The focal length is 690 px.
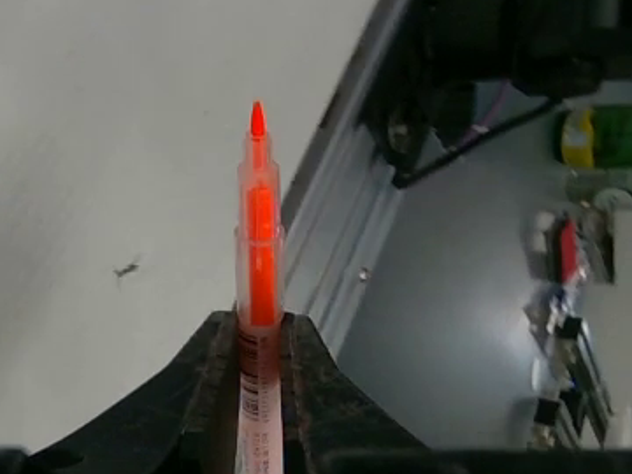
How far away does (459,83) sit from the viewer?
0.500 meters

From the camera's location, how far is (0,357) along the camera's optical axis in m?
0.247

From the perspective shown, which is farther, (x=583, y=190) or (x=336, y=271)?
(x=583, y=190)

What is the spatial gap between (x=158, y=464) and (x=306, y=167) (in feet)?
1.107

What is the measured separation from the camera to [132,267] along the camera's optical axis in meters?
0.296

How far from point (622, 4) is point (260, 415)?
0.356m

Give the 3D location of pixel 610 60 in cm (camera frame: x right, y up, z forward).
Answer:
(17.1, 10.3, 40.7)

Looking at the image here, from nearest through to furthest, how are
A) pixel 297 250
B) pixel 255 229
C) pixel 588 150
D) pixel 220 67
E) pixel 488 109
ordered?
pixel 255 229 → pixel 220 67 → pixel 297 250 → pixel 488 109 → pixel 588 150

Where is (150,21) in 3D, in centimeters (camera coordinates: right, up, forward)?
(-7.2, 9.3, 29.4)

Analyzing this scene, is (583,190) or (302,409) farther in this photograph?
(583,190)

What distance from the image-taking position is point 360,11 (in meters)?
0.434

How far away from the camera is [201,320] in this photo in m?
0.335

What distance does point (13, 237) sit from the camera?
248 millimetres

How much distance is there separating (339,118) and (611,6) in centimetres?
16.5

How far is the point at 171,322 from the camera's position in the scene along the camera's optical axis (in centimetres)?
31.8

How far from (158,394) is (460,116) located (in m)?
0.470

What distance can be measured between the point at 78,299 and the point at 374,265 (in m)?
0.240

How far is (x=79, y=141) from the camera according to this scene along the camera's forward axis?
0.269 m

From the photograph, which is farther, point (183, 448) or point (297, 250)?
point (297, 250)

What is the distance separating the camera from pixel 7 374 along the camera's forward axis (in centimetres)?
25.0

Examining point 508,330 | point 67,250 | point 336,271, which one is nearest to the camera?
point 67,250

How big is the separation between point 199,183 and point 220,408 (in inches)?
9.69

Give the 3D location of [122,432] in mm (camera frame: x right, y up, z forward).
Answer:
(-23, -23, 80)
